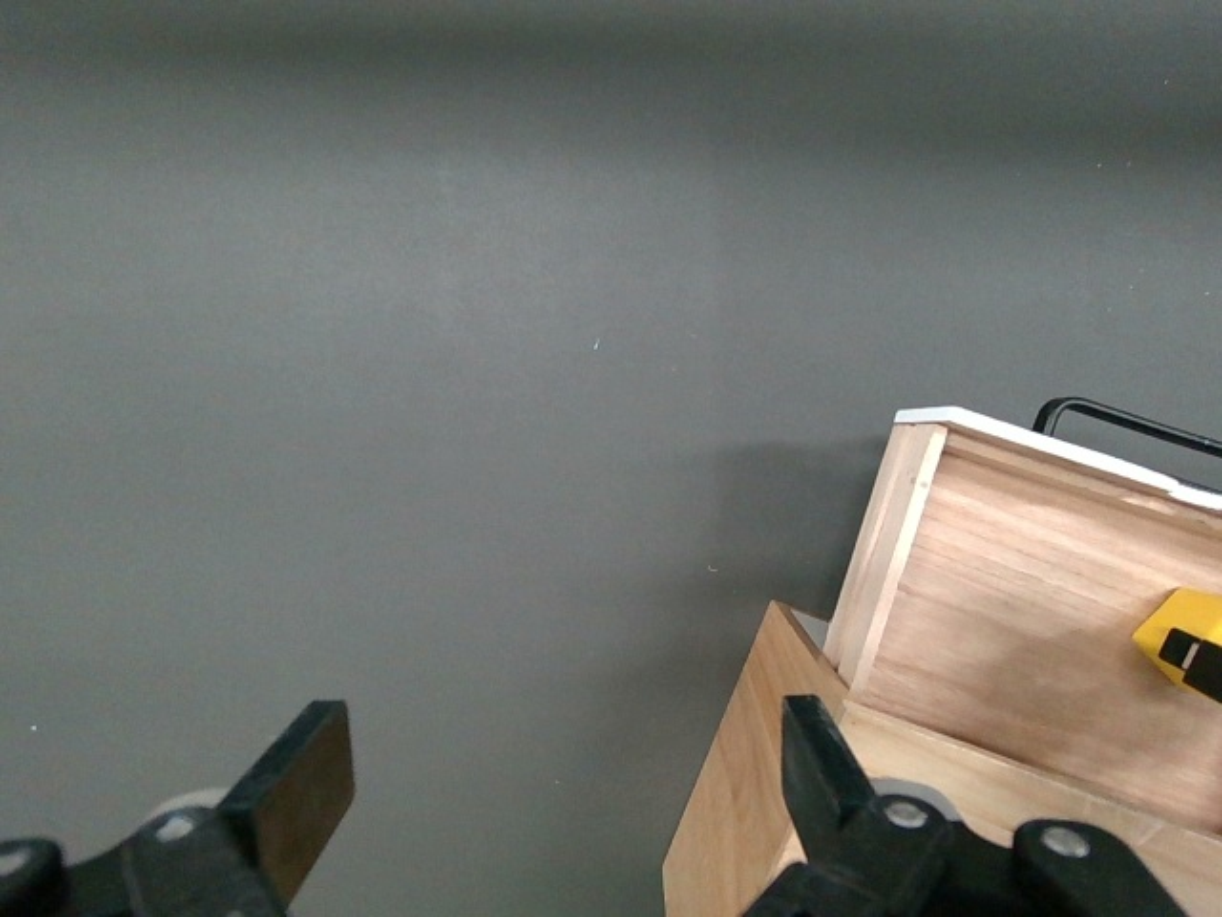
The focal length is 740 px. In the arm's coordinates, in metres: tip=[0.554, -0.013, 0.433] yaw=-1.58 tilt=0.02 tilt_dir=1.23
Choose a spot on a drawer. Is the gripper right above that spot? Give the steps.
Drawer: pixel (993, 595)
Going straight down, the gripper lands at: (616, 498)
Error right in the image ≈ 0.256 m
Error up in the image ≈ -0.056 m
Image right, in the arm's axes = (cos(yaw), sin(yaw)) = (cos(-1.58), sin(-1.58)) = (-0.009, -1.000)
Image up, in the arm's axes = (-sin(yaw), cos(yaw)) = (1.000, -0.009)
Move = error right × image right + error up × image up = 0.256 × (-0.009, -1.000) + (-0.056) × (1.000, -0.009) = (-0.058, -0.255) m
New position = tip + move = (0.554, -0.013) + (-0.058, -0.255) = (0.496, -0.268) m
Distance to move = √((-0.058)² + (-0.255)²) = 0.262 m
Lined up (within 0.02 m)? 0.262 ≥ 0.02, so no
